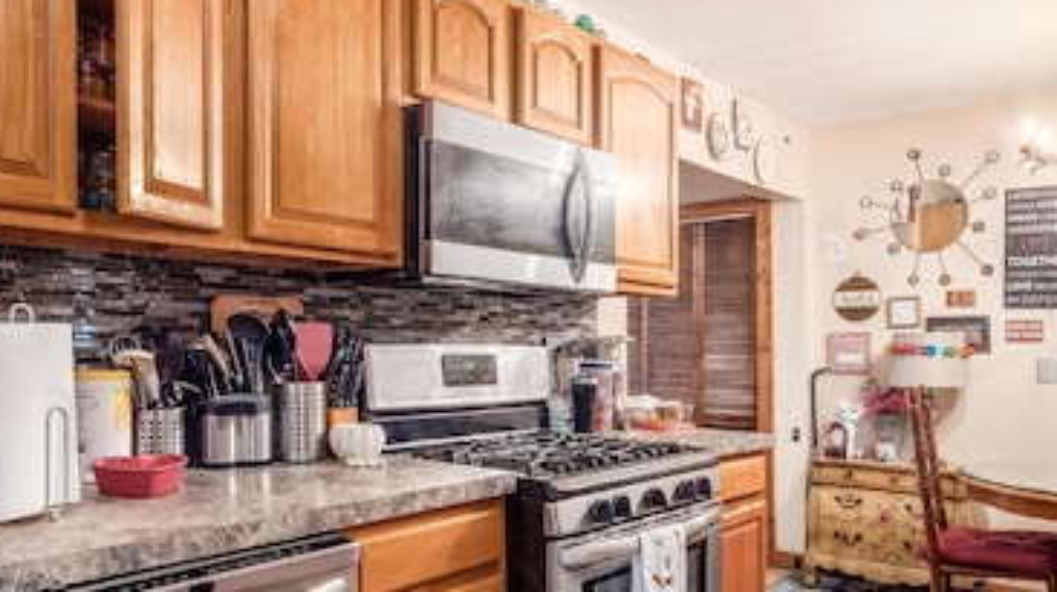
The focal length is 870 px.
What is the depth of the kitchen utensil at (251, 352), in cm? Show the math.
Opposite edges: (246, 311), (248, 392)
Actual span ~ 19.7 cm
Span in pixels = sqrt((248 - 246)**2 + (392 - 311)**2) = 81 px
Depth = focal length * actual span / span in pixels = 870 * 19.7 / 81 = 211.6 cm
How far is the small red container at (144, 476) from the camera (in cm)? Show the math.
Opposite edges: (93, 479), (184, 475)
Actual span ~ 16.7 cm
Span in pixels = sqrt((184 - 93)**2 + (479 - 475)**2) = 91 px
Depth = focal length * actual span / span in pixels = 870 * 16.7 / 91 = 159.7 cm
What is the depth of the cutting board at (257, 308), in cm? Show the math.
Opposite edges: (209, 321), (303, 304)
Actual span ~ 23.4 cm
Span in pixels = sqrt((303 - 209)**2 + (321 - 304)**2) = 96 px
Depth = focal length * actual span / span in pixels = 870 * 23.4 / 96 = 212.1 cm
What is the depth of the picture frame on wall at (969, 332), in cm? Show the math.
Opposite edges: (924, 328), (990, 328)
Actual span ~ 33.4 cm
Span in pixels = 990 - 924 = 66 px
Depth = focal length * actual span / span in pixels = 870 * 33.4 / 66 = 440.3 cm
